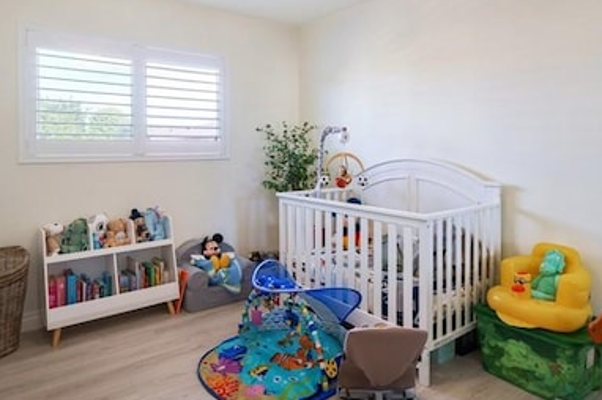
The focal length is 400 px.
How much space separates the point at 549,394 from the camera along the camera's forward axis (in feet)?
6.91

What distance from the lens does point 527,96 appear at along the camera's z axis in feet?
7.85

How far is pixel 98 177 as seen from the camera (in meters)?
3.23

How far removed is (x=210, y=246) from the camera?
3.58 m

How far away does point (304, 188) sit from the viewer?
13.1 ft

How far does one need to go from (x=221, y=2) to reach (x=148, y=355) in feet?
9.17

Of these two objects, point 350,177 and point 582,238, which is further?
point 350,177

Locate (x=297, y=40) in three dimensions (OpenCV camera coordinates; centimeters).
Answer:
(-3, -174, 414)

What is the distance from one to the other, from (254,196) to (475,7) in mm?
2568

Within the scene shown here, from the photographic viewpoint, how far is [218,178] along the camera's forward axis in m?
3.80

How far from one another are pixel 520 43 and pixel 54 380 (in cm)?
341

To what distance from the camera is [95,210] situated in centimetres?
325

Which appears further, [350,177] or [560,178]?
[350,177]

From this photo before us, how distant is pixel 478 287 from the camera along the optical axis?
255 centimetres

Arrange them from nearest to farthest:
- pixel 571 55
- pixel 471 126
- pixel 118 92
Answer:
pixel 571 55
pixel 471 126
pixel 118 92

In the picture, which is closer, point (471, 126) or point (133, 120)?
point (471, 126)

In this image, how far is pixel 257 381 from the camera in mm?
2341

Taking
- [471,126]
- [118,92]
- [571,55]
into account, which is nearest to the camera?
[571,55]

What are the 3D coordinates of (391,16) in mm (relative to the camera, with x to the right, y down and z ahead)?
(771, -1555, 3165)

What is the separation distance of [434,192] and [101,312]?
2.53 metres

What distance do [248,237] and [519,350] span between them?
8.38 feet

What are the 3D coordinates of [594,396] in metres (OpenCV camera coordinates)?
(1.55, 1.01, 2.14)

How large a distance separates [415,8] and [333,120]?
4.29ft
